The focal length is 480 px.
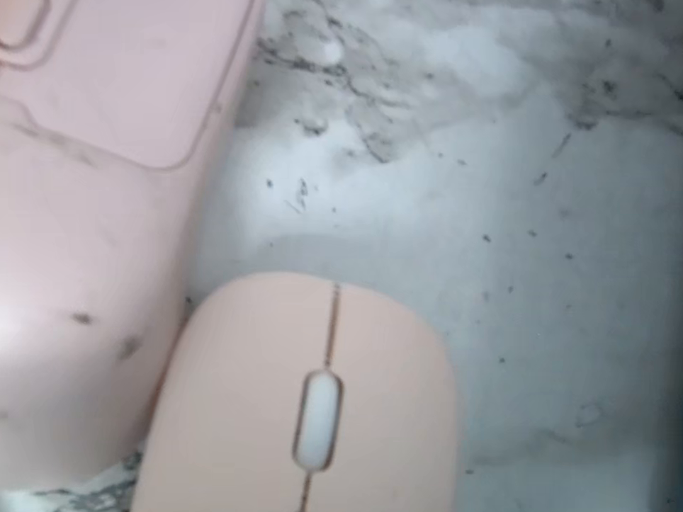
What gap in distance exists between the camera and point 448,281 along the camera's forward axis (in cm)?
10.8

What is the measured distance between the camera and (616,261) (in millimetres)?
115

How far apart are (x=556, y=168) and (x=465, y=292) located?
0.110 feet

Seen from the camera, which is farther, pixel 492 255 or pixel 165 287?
pixel 492 255

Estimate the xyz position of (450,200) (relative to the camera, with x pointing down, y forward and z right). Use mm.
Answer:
(-11, 110, 23)

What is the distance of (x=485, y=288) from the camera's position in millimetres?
109

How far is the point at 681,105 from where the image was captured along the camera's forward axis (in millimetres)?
123

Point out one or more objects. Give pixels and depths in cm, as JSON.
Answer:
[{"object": "pale pink mouse", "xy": [285, 485], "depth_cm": 7.1}]

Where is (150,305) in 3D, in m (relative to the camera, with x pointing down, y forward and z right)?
(0.007, 0.073, -0.031)

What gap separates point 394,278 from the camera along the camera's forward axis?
0.106 m

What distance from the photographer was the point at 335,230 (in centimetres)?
10.5

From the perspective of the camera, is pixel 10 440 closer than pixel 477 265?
Yes

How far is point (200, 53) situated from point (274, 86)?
29 millimetres

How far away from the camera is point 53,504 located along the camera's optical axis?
0.287 ft

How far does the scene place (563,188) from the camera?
11.5 cm

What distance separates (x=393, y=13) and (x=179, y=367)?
8.5 centimetres

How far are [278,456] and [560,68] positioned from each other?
101 millimetres
